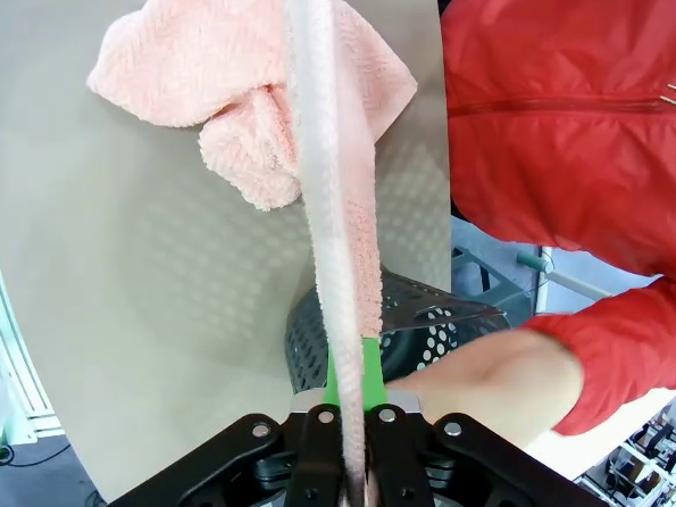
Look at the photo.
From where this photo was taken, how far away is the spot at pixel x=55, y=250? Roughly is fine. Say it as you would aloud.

sixteen inches

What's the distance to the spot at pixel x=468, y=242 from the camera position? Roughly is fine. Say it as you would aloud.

sixty-seven inches

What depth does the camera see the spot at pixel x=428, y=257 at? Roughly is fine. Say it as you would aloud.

twenty-two inches

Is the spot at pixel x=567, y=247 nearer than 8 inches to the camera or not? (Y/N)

N

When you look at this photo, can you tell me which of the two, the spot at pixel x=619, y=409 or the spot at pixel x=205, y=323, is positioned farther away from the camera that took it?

the spot at pixel x=619, y=409

